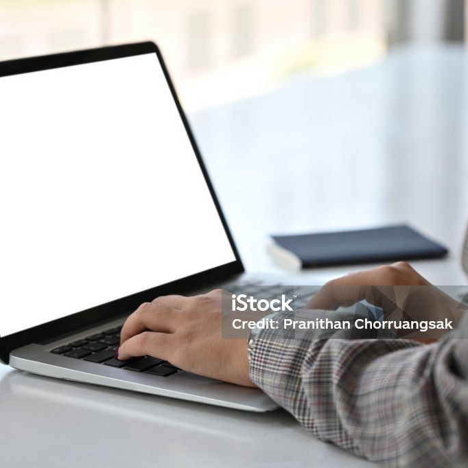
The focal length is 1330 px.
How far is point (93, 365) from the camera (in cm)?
92.9
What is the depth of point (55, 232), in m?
1.005
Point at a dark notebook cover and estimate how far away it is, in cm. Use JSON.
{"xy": [358, 247], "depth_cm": 126.6}
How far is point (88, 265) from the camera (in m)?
1.016
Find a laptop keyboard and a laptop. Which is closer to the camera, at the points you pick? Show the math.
Laptop keyboard: pixel (149, 363), depth ≈ 92.6 cm
Laptop: pixel (74, 208), depth ≈ 103.0 cm
Compare the depths: 92.6 < 103.0
Answer: laptop keyboard
